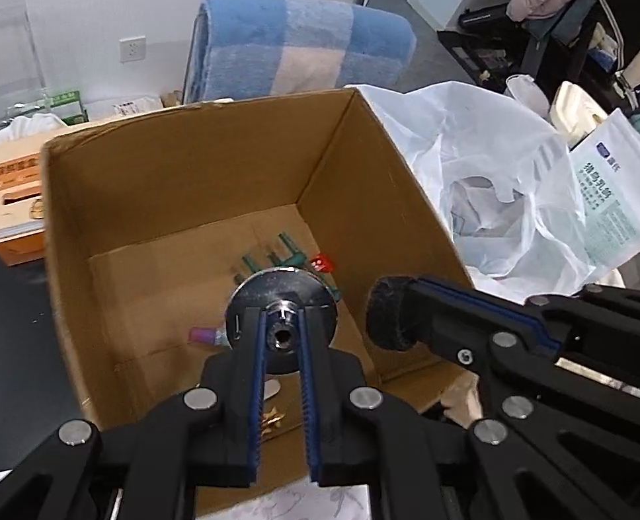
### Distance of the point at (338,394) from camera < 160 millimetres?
yes

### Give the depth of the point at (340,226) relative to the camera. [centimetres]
That's 43.4 centimetres.

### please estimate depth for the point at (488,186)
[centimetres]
Roughly 51.1 centimetres.

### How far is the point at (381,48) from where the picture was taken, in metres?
It's 0.643 metres away.

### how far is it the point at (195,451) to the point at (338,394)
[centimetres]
Best guess: 3.3 centimetres.

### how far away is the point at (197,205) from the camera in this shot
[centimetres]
It's about 40.3 centimetres away.

